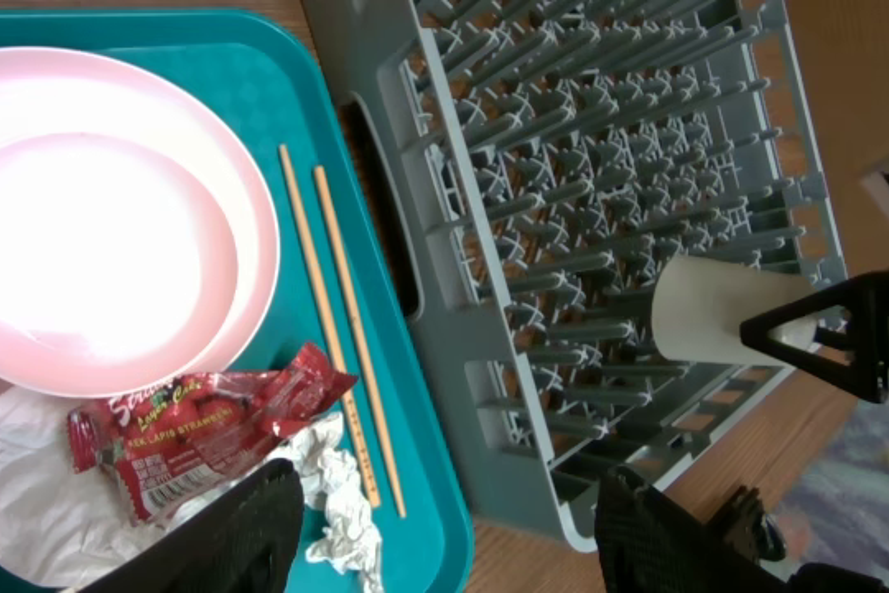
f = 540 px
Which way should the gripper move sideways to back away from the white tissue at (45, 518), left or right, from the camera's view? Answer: Right
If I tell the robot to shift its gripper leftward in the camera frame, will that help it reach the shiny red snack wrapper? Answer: Yes
